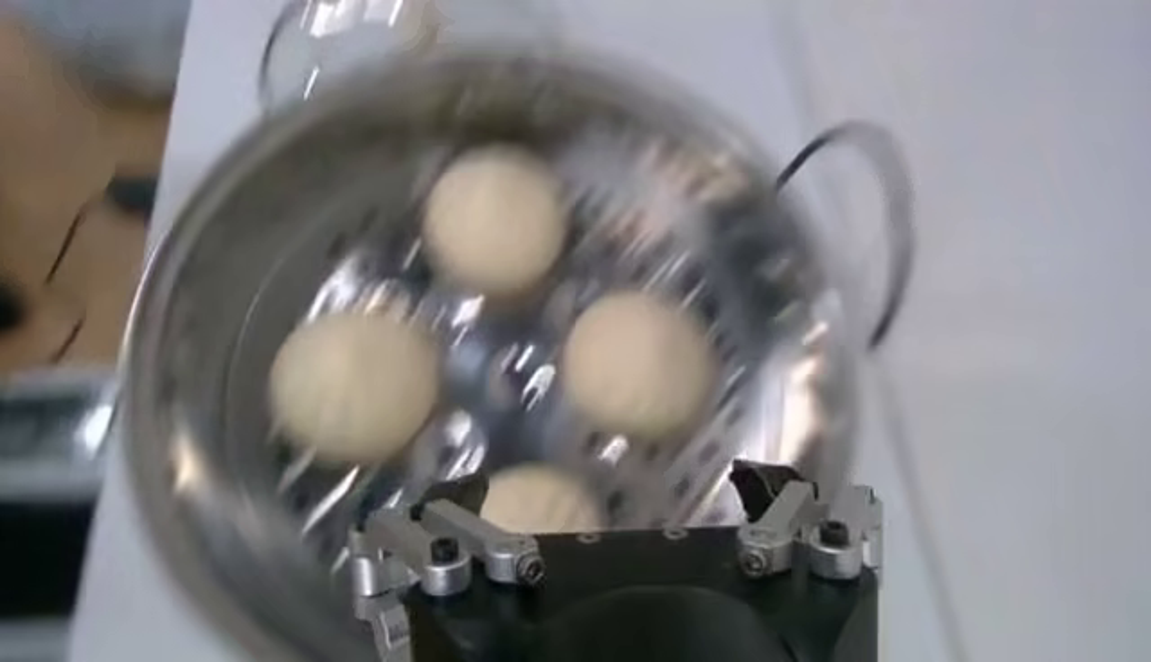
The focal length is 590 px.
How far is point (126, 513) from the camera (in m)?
0.41
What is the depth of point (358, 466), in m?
0.29
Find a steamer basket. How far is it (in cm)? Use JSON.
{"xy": [198, 306], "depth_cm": 26.5}
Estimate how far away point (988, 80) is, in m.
0.66
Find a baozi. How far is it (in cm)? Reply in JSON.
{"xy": [493, 216], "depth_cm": 29.8}
